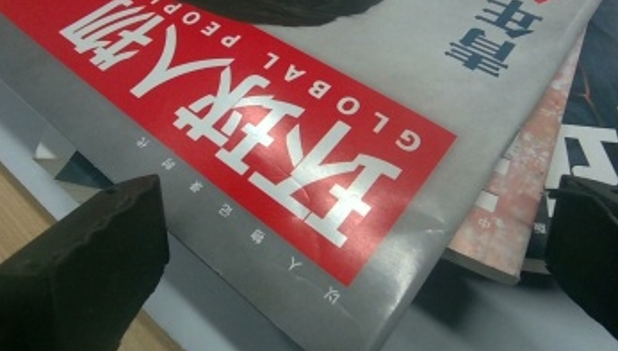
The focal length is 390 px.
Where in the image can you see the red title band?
[239,120]

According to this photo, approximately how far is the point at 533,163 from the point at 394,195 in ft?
0.130

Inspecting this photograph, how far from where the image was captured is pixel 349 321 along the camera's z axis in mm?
82

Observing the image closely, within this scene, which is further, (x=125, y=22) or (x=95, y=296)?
(x=125, y=22)

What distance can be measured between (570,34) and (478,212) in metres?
0.071

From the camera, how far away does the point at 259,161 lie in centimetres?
10.2

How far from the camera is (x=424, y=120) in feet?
0.340

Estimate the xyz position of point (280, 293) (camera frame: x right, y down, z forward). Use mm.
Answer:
(-6, 24, 82)

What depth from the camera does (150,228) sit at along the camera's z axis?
0.077 metres

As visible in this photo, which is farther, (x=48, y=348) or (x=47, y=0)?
(x=47, y=0)

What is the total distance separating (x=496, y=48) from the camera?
0.378 ft

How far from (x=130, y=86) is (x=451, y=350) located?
122 mm

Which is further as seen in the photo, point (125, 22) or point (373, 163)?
point (125, 22)

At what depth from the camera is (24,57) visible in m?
0.132

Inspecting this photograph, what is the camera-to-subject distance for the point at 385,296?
8.3 cm

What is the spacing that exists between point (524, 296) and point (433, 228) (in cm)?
4.7

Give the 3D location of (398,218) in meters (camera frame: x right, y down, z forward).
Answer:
(0.021, 0.010, 0.091)

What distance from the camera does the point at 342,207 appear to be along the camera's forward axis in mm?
93
